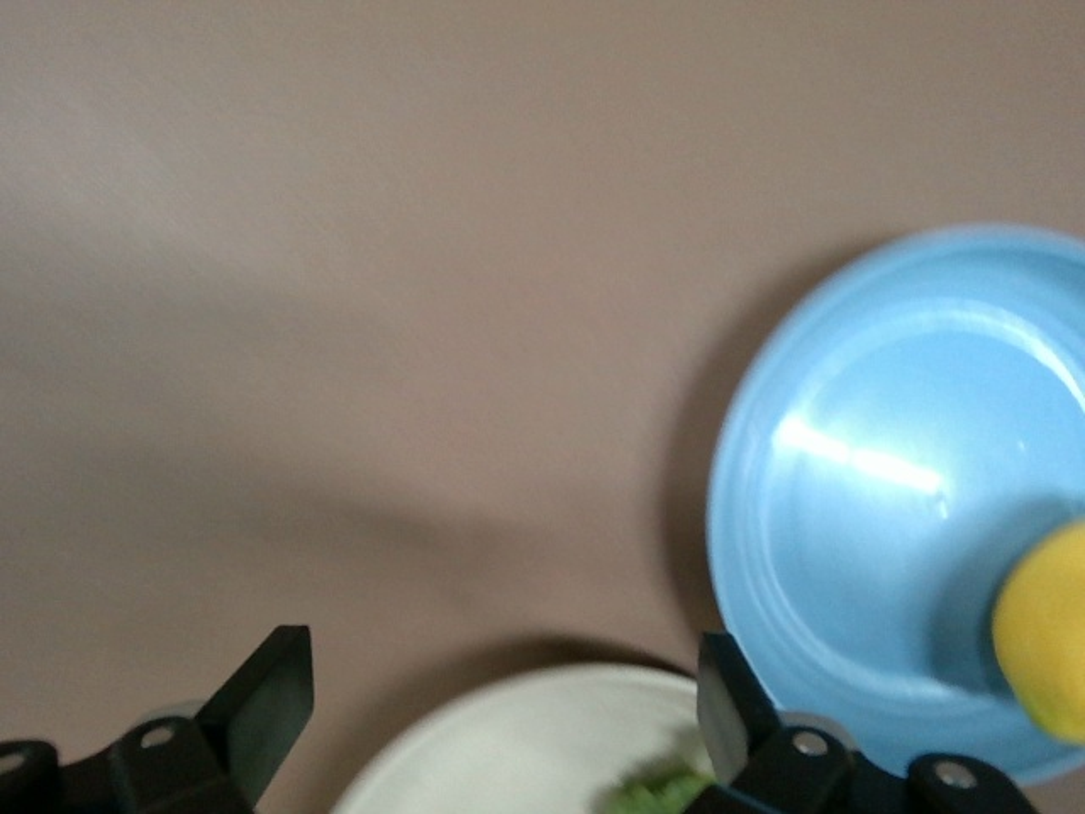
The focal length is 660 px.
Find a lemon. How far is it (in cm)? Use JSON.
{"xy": [1048, 630], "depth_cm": 21.2}
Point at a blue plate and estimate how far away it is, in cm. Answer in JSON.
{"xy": [867, 492], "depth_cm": 24.3}
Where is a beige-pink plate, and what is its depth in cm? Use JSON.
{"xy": [509, 747], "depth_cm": 23.2}
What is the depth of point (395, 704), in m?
0.239
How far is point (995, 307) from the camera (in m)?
0.241
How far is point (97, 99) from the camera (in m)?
0.218
